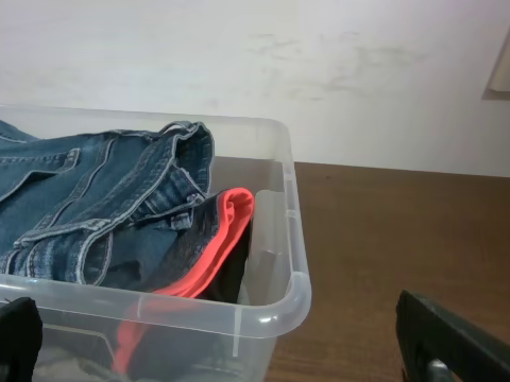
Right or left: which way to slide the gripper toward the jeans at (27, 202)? I'd say left.
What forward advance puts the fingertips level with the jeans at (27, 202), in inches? I'd say 6.4 inches.
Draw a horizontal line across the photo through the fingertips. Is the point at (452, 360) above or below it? In the photo, the point at (452, 360) is below the fingertips.
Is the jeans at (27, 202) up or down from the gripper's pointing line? Move the gripper down.
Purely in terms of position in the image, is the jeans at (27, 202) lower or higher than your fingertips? In the image, the jeans at (27, 202) appears higher than the fingertips.
